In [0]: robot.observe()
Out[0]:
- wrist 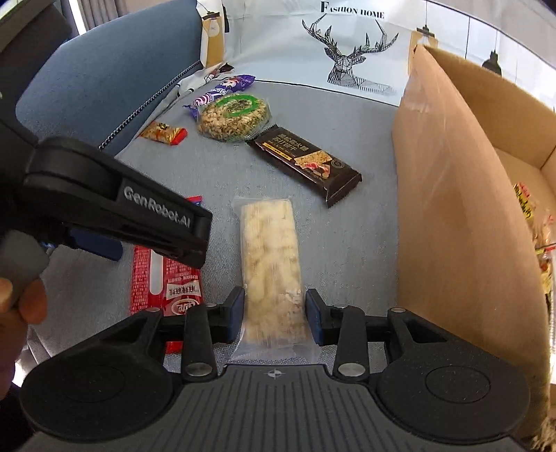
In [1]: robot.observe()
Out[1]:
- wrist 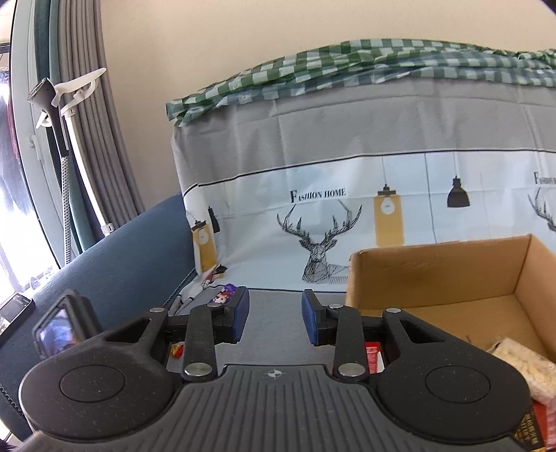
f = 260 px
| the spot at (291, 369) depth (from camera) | 5.9 centimetres |
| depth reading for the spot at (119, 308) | 34.7 centimetres |
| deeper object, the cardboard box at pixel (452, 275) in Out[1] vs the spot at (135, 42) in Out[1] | the spot at (135, 42) in Out[1] |
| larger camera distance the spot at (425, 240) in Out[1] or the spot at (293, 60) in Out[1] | the spot at (293, 60) in Out[1] |
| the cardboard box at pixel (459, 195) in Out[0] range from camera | 11.5 centimetres |
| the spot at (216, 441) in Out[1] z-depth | 3.5 centimetres |
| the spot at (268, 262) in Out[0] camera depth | 14.8 centimetres |
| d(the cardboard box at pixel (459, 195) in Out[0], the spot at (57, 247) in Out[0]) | 33.3 centimetres |
